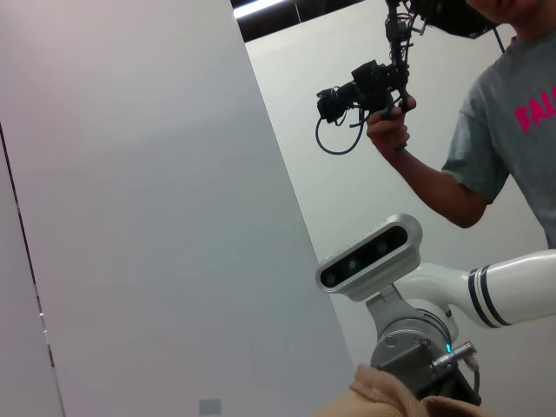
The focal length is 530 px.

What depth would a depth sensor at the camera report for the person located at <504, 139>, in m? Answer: 0.949 meters
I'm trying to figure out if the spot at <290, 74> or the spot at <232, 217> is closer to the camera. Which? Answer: the spot at <232, 217>
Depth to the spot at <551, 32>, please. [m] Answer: 0.870 meters
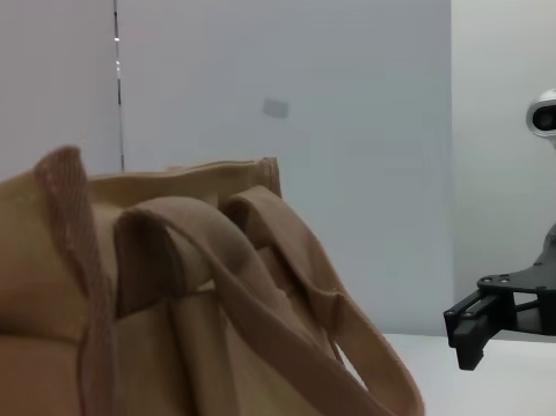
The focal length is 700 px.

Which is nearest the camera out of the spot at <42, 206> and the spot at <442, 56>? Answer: the spot at <42, 206>
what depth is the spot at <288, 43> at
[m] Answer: 0.820 meters
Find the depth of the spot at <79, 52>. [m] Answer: 0.830 meters
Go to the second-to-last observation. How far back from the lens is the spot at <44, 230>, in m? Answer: 0.797 meters
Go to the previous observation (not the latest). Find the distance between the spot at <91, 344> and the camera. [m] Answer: 0.751 meters
